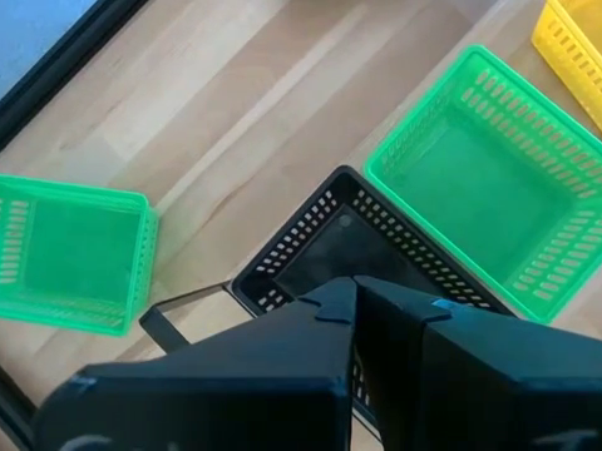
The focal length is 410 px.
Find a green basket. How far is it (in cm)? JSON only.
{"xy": [58, 238], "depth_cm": 36.7}
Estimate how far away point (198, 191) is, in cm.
37.8
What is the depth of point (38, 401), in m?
0.367
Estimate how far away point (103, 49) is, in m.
0.380
